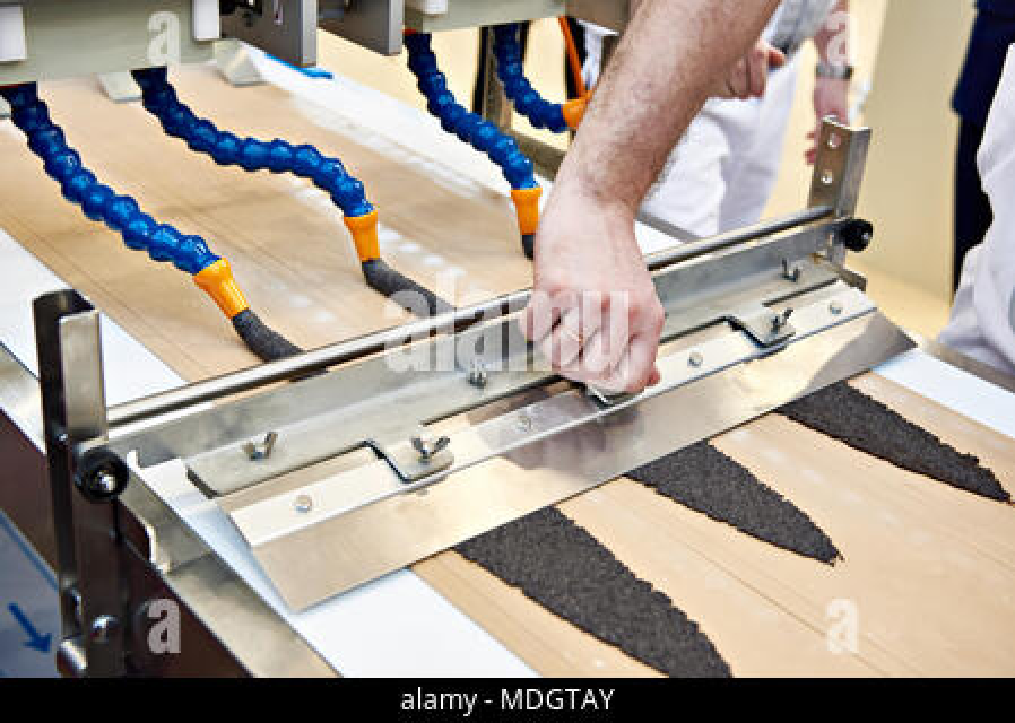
Pixel (285, 91) lies at roughly 2.0 m from the camera.
As for the blue flexible hose at pixel (249, 145) and the silver metal plate at pixel (534, 462), the farther away is the blue flexible hose.
In the depth comparison of pixel (606, 606) and pixel (376, 317), the closer one is pixel (606, 606).
From where the picture was taken, the metal clamp at pixel (417, 455) is about 1.2 m away.
The z-distance from the camera to the dark seeded dough strip at pixel (595, 593) is 1.2 m.
Looking through the camera, pixel (652, 150) is about 1.4 m away.
The vector from the silver metal plate at pixel (534, 462) to the blue flexible hose at pixel (249, 145) has a length of 0.5 m.
